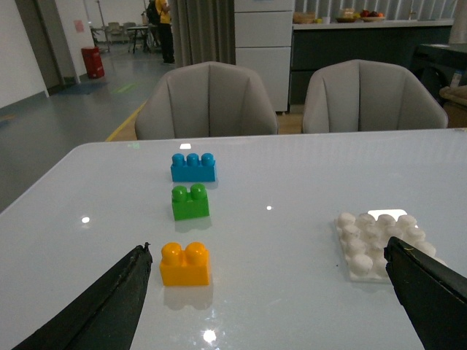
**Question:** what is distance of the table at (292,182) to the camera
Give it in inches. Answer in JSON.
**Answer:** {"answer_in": 24.9}

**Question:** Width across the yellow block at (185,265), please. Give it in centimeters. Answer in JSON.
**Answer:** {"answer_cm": 6.5}

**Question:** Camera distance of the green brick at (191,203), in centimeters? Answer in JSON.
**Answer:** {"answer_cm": 51.1}

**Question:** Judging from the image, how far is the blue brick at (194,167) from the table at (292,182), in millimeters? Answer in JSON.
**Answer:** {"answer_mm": 213}

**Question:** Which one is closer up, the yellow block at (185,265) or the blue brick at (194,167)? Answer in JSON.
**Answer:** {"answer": "yellow block"}

